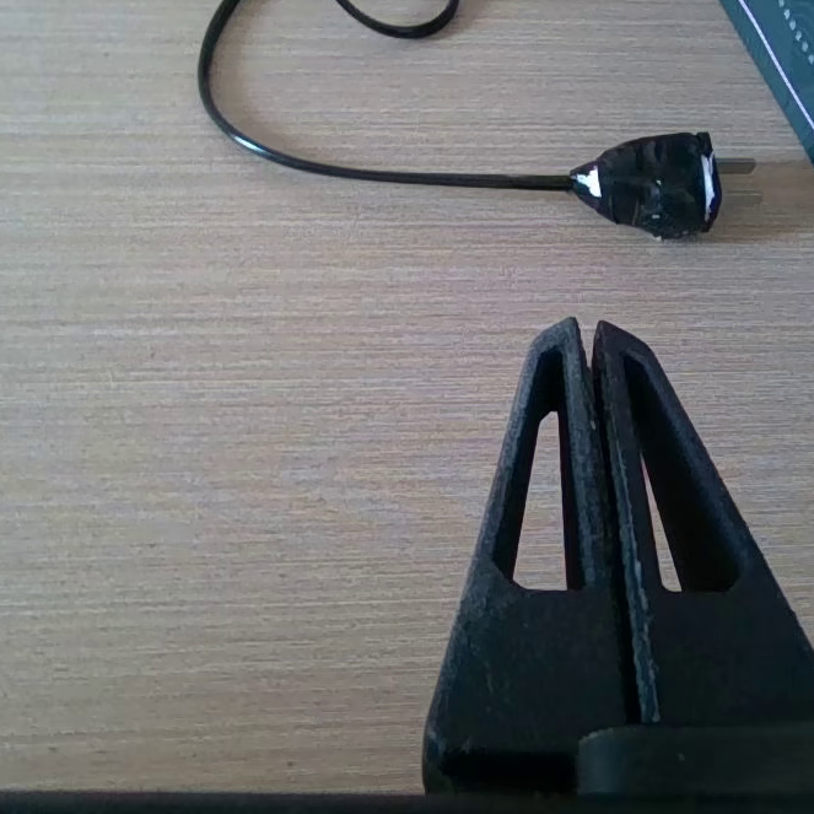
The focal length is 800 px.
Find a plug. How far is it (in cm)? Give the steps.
Position in the image: (651, 183)
Edges: (613, 148), (717, 213)
Size in pixels = sqrt((717 - 613)^2 + (213 - 148)^2) = 123 px
Actual size ≈ 3.6 cm
Distance = focal length * actual size / size in pixels = 800 * 3.6 / 123 = 23.4 cm
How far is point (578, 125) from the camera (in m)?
0.259
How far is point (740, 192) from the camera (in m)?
0.257
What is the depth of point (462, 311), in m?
0.231
